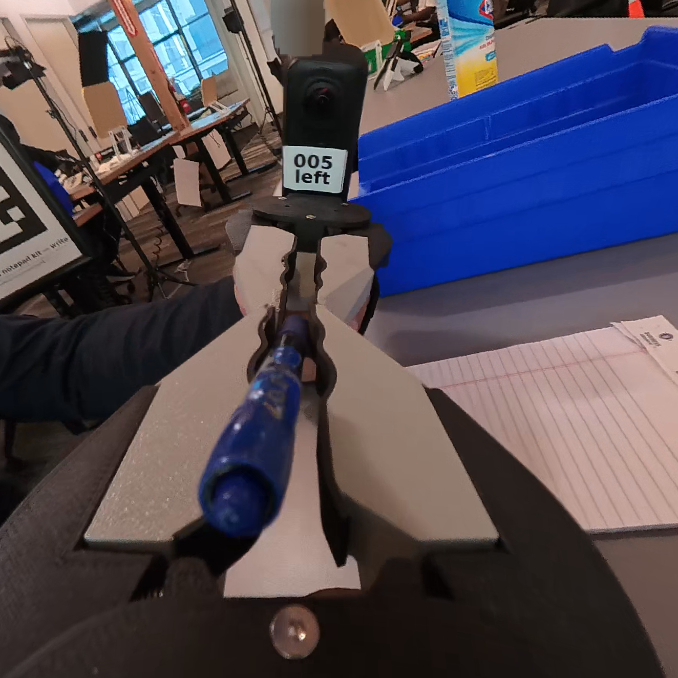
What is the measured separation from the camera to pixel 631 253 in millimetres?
336

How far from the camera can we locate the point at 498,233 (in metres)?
0.344

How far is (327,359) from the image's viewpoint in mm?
107

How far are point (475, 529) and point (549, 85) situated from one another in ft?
1.681

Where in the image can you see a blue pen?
(270, 405)

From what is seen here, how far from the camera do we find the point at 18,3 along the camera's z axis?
13.392 ft

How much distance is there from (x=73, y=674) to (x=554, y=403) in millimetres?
256

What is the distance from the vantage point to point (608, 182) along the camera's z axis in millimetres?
313

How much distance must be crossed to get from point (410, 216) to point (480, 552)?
30.1cm

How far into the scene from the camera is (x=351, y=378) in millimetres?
99

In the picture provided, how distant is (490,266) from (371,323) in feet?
0.361

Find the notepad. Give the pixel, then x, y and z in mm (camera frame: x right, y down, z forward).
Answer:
[599, 431], at (132, 48, 228)

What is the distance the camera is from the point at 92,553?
0.057m

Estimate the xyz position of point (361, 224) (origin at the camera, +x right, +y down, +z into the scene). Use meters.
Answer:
(0.011, -0.065, 0.240)

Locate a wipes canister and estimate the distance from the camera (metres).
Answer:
(466, 26), 0.739 metres

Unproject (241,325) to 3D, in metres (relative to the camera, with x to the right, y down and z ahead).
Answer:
(-0.029, -0.004, 0.116)

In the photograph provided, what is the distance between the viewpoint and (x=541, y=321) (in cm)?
30.7
